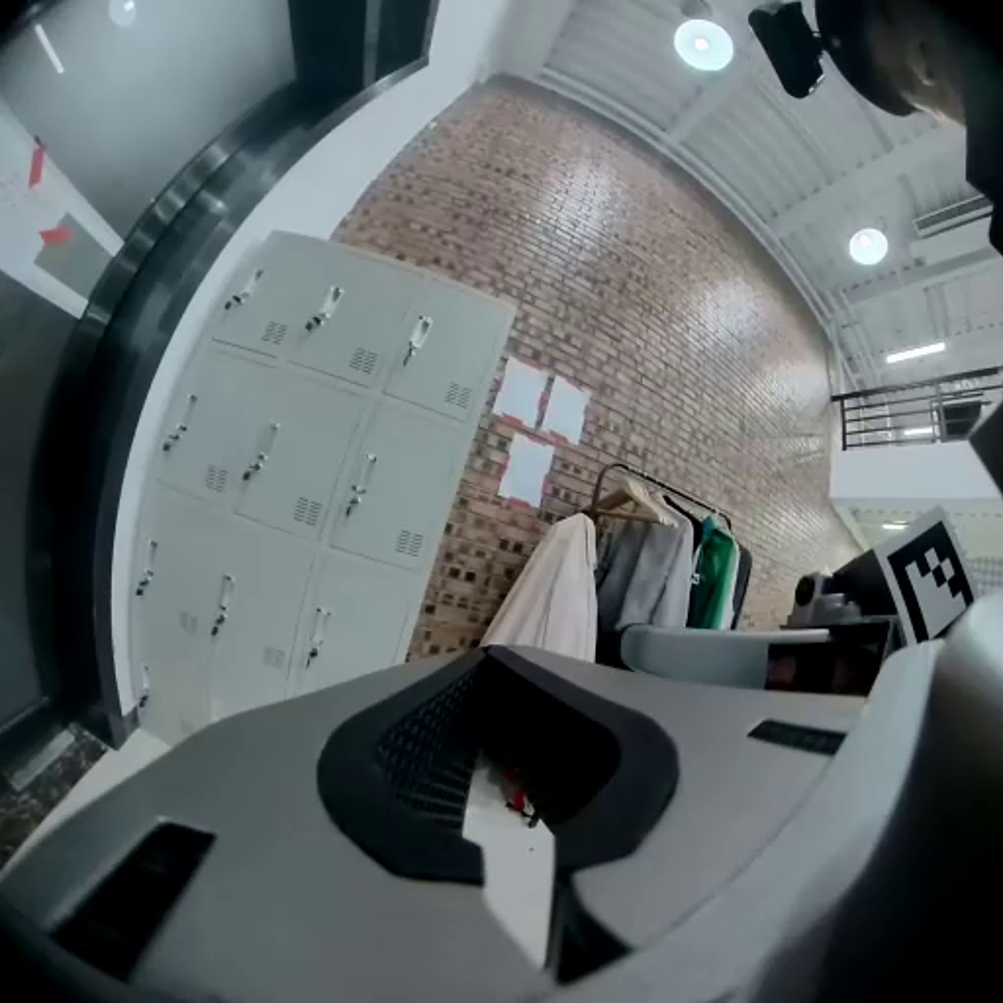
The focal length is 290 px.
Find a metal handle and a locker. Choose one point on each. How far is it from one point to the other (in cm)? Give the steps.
Metal handle: at (263, 457), depth ≈ 67.6 cm
Locker: at (402, 471), depth ≈ 78.7 cm
Offset in the image plane ≈ 37.2 cm
Depth offset = 78.7 − 67.6 = 11.1 cm
Distance = √(offset in the image plane² + depth offset²) = √(37.2² + 11.1²) = 38.8 cm
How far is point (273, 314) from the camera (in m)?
0.67
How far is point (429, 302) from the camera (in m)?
0.81
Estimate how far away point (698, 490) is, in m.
1.69
